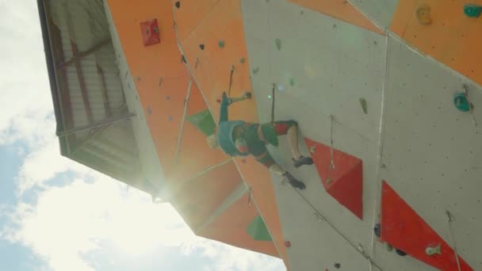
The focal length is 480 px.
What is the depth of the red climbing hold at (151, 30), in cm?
592.2
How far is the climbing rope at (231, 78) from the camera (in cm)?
474.2
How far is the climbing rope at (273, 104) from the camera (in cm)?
431.6
